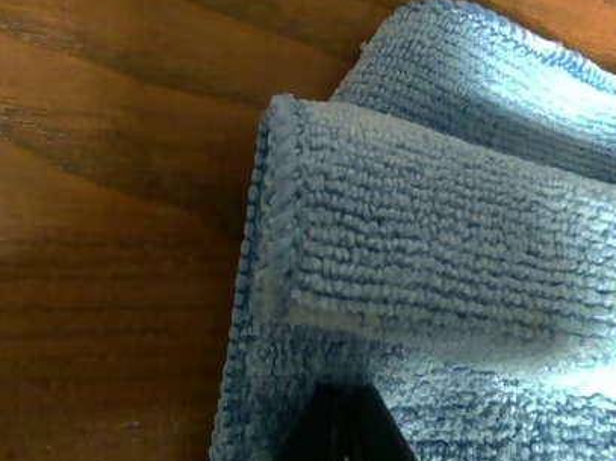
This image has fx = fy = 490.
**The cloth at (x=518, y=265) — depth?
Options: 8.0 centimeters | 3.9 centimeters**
8.0 centimeters

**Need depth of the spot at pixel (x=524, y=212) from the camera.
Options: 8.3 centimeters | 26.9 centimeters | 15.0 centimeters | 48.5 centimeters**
8.3 centimeters

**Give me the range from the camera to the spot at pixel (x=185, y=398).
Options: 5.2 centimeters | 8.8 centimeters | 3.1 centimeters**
8.8 centimeters

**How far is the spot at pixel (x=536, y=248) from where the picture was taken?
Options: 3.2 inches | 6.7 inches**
3.2 inches

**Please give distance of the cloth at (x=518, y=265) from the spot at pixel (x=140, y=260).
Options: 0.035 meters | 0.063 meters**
0.063 meters

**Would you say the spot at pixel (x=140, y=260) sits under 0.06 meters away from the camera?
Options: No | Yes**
No

